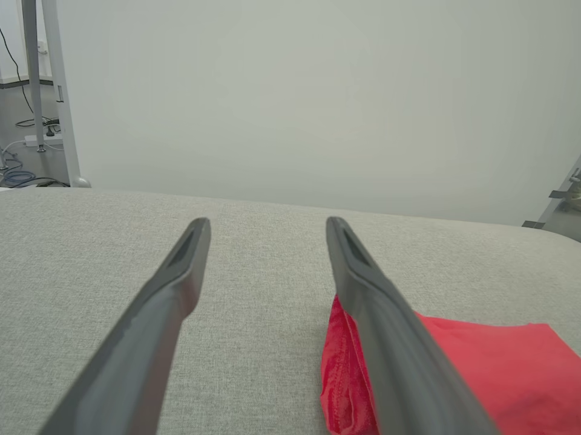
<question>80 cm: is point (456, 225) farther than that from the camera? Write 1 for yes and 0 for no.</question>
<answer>0</answer>
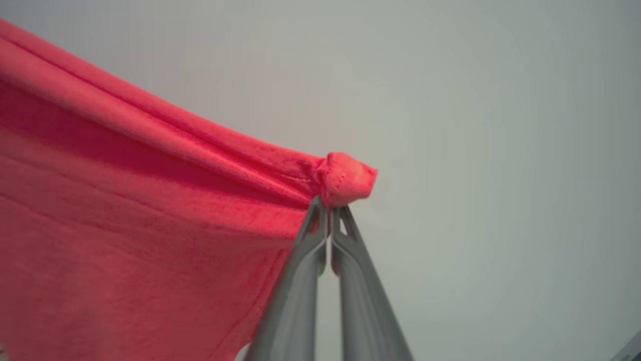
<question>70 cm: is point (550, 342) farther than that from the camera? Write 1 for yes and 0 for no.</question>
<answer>0</answer>
